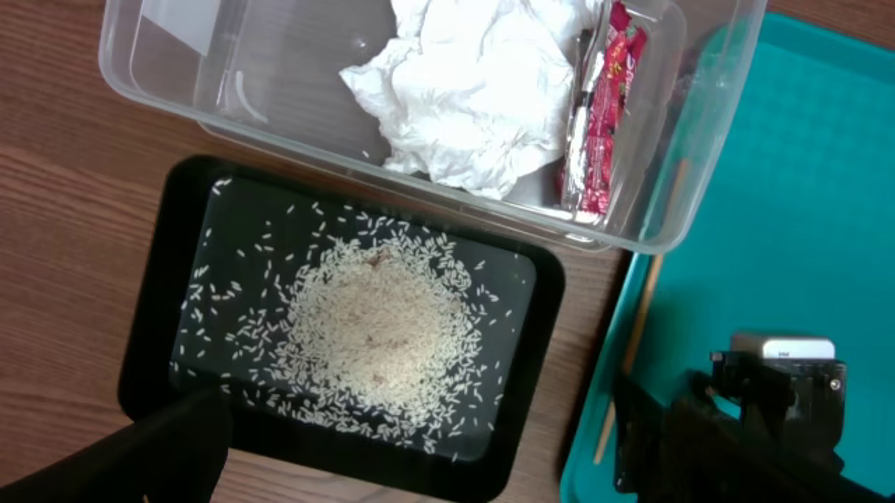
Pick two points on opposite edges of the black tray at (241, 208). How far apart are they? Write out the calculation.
Physical span ≈ 28.3 cm
Edges: (142, 280), (534, 387)
Span in pixels = √((534 - 142)² + (387 - 280)²) = 406 px
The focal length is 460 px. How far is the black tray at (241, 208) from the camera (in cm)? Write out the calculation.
Distance from the camera = focal length · physical span / span in pixels = 460 · 28.3 / 406 = 32.1 cm
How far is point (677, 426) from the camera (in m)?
0.09
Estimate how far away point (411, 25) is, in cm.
30.6
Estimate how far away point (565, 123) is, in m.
0.30
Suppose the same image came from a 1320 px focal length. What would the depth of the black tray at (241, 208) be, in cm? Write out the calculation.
Distance from the camera = focal length · physical span / span in pixels = 1320 · 28.3 / 406 = 92.0 cm
